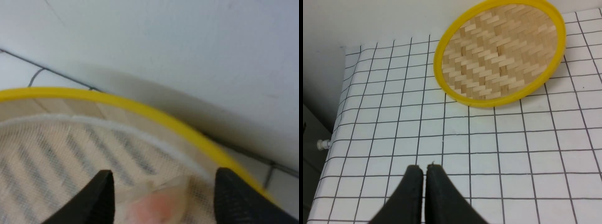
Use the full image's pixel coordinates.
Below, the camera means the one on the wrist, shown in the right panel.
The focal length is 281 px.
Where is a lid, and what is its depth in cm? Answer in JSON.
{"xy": [499, 52], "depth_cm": 58.9}
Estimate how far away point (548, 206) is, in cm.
41.3
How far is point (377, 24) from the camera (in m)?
0.71
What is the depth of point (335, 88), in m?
0.92
